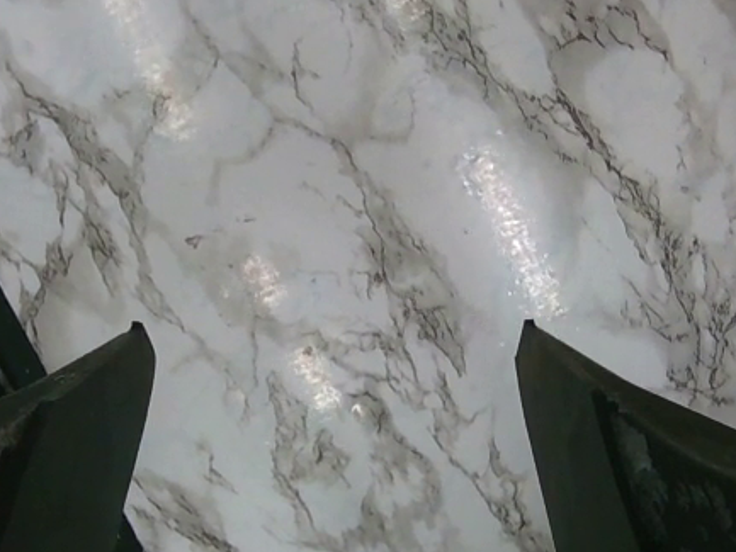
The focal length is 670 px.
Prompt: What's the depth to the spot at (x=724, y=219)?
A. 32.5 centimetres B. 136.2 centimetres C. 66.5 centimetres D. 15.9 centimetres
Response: A.

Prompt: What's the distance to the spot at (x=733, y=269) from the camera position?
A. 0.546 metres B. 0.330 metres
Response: B.

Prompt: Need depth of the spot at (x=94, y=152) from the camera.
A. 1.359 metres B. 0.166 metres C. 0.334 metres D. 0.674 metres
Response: C.

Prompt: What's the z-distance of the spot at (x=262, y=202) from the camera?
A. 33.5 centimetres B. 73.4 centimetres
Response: A.

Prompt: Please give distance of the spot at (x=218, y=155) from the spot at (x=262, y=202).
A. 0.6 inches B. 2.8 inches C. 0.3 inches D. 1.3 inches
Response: D.

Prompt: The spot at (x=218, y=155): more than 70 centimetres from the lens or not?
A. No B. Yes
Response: A.

